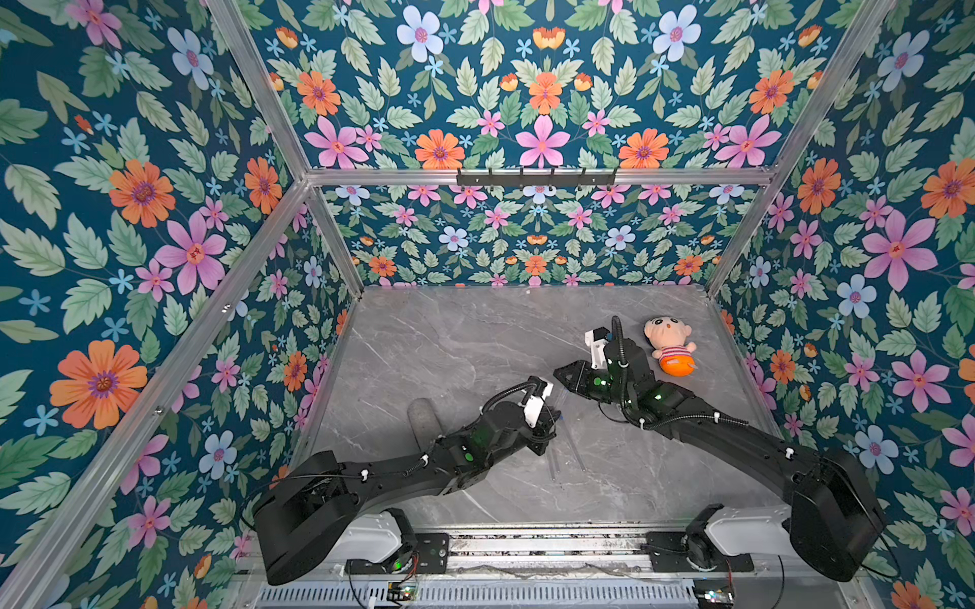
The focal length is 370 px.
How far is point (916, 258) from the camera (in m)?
0.633
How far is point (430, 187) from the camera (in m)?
0.991
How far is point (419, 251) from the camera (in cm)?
115.3
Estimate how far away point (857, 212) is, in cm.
74.4
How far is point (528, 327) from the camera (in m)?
1.132
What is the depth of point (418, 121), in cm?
85.6
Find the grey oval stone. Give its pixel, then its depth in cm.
(423, 419), 91.0 cm
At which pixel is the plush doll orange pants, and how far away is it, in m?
(675, 365), 0.975 m
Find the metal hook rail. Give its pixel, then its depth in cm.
(463, 181), 93.7 cm
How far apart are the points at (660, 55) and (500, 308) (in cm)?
73.5
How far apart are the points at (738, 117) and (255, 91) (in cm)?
106.3
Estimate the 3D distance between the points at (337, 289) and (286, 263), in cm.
25.6
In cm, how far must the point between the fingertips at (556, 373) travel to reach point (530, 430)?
16.2
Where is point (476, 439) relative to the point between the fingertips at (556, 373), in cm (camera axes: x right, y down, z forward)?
-15.8, 8.8, -18.1
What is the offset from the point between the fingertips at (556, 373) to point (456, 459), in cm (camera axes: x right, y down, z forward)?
-18.6, 10.9, -21.8
